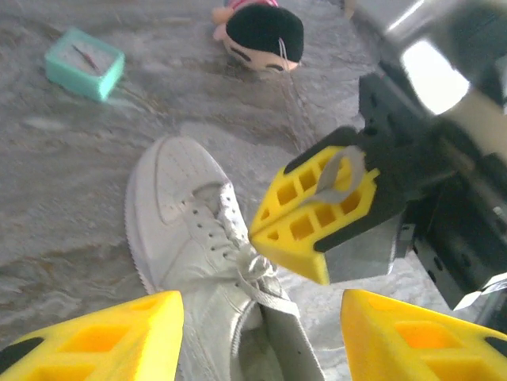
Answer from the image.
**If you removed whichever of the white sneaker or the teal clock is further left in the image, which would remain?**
the white sneaker

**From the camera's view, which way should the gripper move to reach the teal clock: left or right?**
left

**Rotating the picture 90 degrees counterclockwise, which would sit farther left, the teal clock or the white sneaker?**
the teal clock

